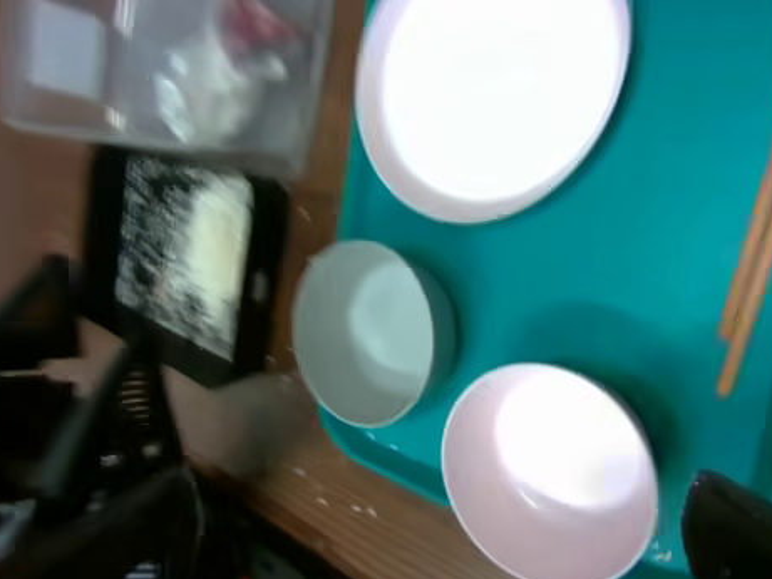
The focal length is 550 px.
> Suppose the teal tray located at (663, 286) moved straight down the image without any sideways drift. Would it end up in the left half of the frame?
no
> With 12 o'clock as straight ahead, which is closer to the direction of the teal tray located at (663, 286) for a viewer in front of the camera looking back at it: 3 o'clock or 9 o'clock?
9 o'clock
